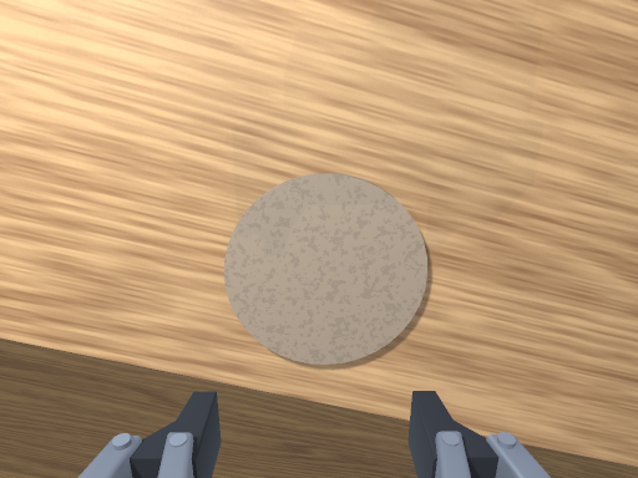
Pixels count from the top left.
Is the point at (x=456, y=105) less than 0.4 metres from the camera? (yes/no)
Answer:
yes
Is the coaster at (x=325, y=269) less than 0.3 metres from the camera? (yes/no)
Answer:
yes
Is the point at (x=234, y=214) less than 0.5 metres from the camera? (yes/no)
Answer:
yes
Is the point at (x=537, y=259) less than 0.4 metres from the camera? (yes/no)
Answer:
yes
